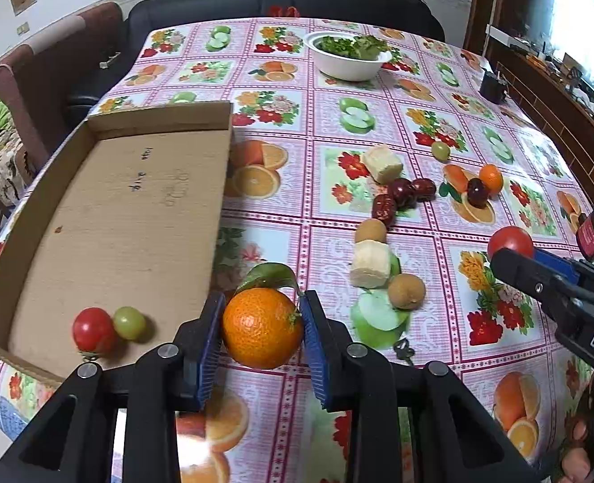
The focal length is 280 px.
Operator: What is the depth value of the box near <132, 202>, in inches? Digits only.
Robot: 8.9
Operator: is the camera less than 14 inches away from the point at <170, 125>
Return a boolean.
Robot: true
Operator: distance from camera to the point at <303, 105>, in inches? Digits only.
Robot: 13.3
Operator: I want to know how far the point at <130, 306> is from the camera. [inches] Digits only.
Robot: 6.8
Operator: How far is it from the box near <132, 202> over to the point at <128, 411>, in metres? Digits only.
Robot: 0.226
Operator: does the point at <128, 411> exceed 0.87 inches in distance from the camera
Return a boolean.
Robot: true
